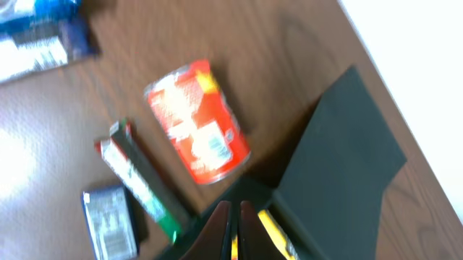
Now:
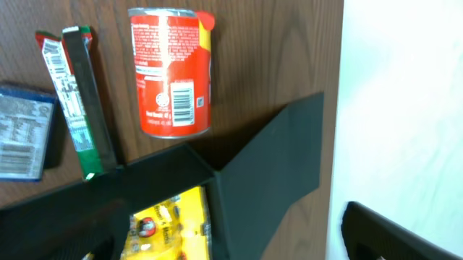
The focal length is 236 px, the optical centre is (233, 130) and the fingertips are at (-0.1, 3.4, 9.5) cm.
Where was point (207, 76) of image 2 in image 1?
[225, 111]
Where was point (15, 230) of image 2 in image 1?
out of view
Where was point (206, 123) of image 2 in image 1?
[244, 149]
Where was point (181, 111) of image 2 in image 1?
[216, 150]
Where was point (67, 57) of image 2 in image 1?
[119, 149]
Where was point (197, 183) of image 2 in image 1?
[261, 208]
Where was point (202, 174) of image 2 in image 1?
[262, 198]
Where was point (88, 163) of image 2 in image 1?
[168, 228]
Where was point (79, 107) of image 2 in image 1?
[143, 185]
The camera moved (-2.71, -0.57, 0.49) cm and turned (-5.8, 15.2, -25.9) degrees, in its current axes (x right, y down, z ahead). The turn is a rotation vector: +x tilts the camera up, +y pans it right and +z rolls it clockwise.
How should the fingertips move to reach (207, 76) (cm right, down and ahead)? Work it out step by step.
Same point in image 1: (225, 111)
Lens distortion: small
Corrected for the turn = (225, 111) rotated by (5.8, -15.2, 25.9) degrees = (177, 70)
Shift in x = 177 − 207 = -30 px
Pixels from centre = 177 − 233 = -56 px
Depth = (focal length × move right − pixels from centre × move ahead) / shift = (236 × (-2.71) − (-56) × 0.49) / (-30) = (-639.56 − (-27.44)) / (-30) = -612.12 / (-30) = 20.4 cm
Right of the camera = (x − centre x) × depth / focal length = (207 − 233) × 20.4 / 236 = -2.2 cm
Down from the camera = (y − centre y) × depth / focal length = (76 − 130) × 20.4 / 236 = -4.7 cm
Offset = (right, down, depth) − fingertips = (-2.2, -4.7, 20.4) − (-0.1, 3.4, 9.5) = (-2.1, -8.1, 10.9) cm
Between the fingers? no
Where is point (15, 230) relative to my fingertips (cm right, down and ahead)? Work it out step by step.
Same point in image 1: out of view, so can't triangulate
Estimated depth ≈ 18.4 cm
Right of the camera ≈ -17.2 cm
Down from the camera ≈ 7.9 cm
Offset = (right, down, depth) − fingertips = (-17.2, 7.9, 18.4) − (-0.1, 3.4, 9.5) = (-17.1, 4.5, 8.9) cm
Between the fingers? no
